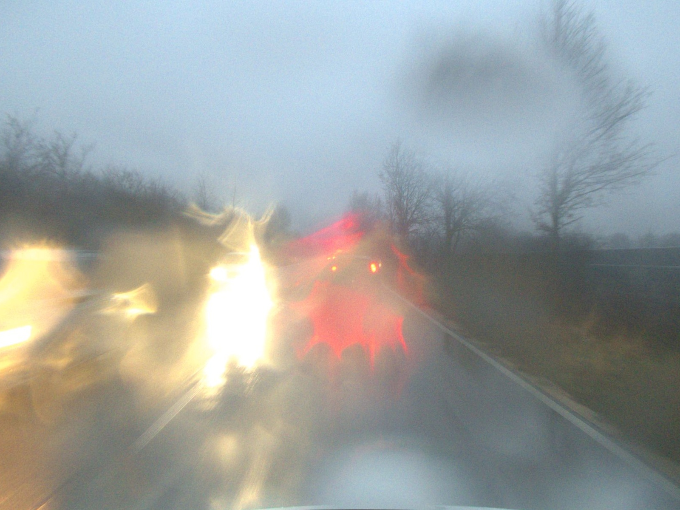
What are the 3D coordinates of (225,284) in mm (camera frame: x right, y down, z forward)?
(-4571, 1104, 27579)

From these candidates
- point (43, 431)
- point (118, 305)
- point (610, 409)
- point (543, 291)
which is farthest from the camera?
point (543, 291)

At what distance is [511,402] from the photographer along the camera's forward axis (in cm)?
718

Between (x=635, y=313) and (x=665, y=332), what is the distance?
84 cm

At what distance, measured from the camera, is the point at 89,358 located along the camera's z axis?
8084 millimetres

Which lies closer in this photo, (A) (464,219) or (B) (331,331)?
(B) (331,331)

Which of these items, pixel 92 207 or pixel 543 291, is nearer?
pixel 543 291

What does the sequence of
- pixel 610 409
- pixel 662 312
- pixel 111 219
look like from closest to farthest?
pixel 610 409 → pixel 662 312 → pixel 111 219

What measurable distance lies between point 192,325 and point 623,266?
10997mm

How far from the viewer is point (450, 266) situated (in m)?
34.7

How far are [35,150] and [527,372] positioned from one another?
2682cm

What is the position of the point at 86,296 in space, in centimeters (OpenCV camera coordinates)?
(-303, 48, 828)

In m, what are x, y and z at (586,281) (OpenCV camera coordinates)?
(6.72, 0.69, 18.53)

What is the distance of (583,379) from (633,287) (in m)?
5.57

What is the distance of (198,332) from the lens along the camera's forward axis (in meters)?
13.0

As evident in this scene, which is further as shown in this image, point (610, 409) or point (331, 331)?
point (331, 331)

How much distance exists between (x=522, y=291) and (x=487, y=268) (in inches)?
382

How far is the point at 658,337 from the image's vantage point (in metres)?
12.6

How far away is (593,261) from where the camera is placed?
18.2m

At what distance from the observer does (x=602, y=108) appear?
1836 cm

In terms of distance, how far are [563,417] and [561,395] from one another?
34.5 inches

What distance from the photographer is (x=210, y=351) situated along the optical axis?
35.7ft

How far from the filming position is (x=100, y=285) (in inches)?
344
